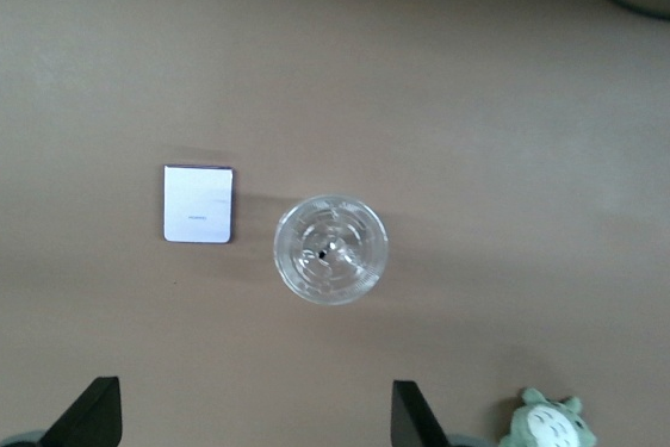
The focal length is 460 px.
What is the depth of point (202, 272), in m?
0.550
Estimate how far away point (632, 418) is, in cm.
60.2
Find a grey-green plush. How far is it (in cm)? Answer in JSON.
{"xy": [551, 427], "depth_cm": 53.9}
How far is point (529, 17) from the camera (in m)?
0.519
